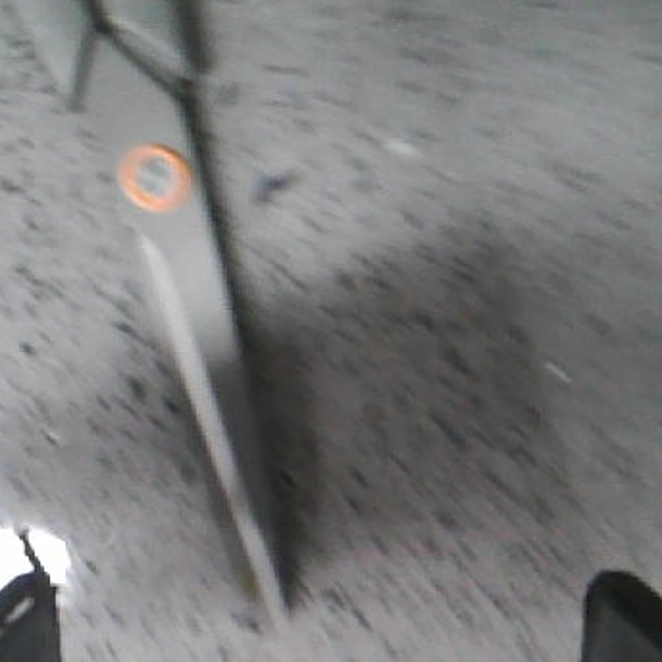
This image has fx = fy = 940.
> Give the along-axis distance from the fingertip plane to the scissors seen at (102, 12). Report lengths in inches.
2.8 inches
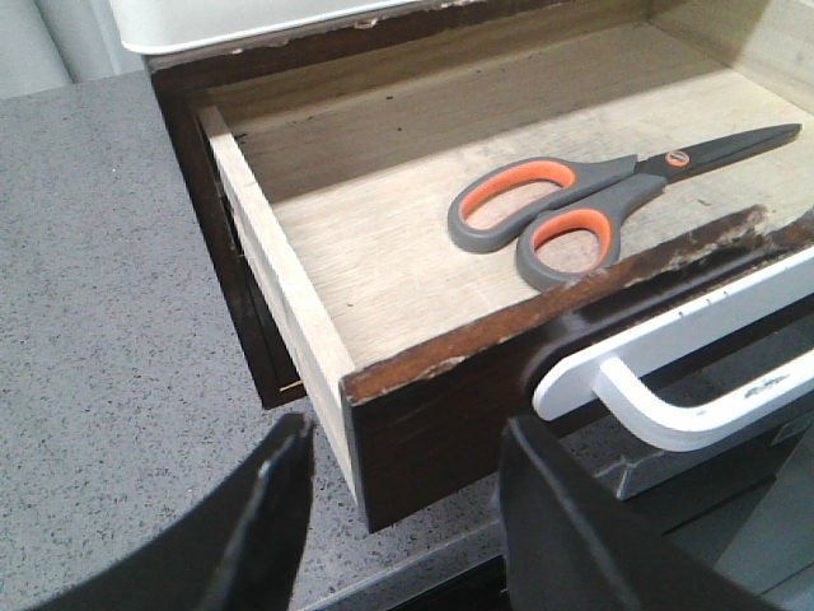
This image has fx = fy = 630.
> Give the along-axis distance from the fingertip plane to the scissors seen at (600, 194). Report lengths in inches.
8.3 inches
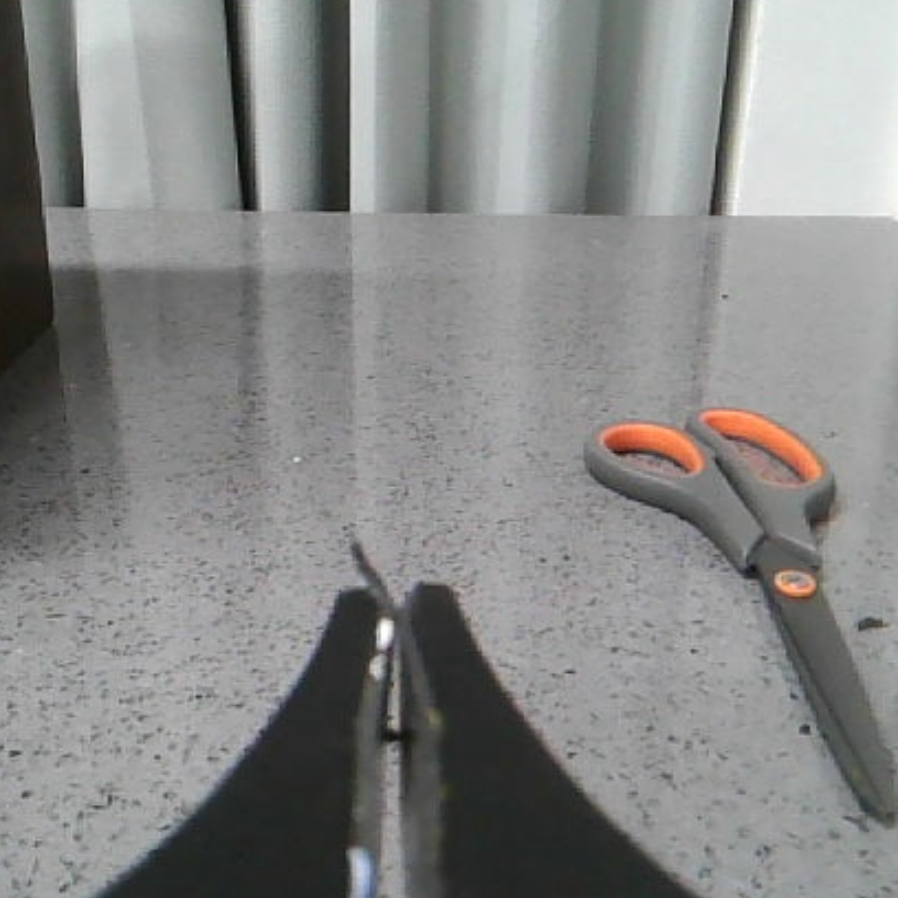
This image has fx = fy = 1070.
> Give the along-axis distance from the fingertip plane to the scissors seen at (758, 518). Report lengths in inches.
7.6 inches
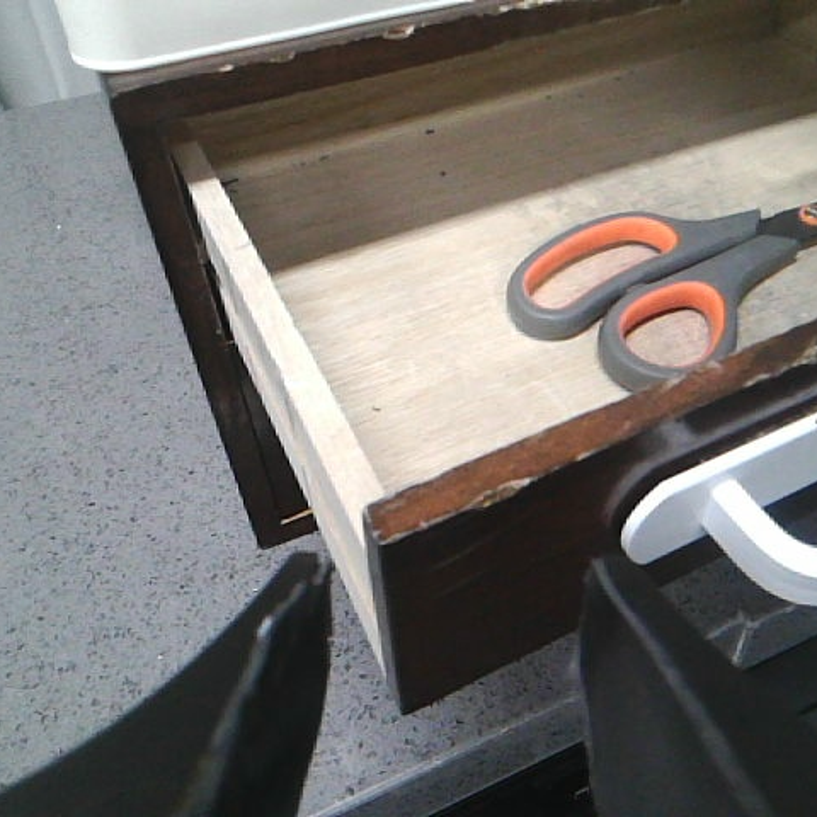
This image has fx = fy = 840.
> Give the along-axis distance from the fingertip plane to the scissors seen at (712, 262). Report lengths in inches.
8.2 inches
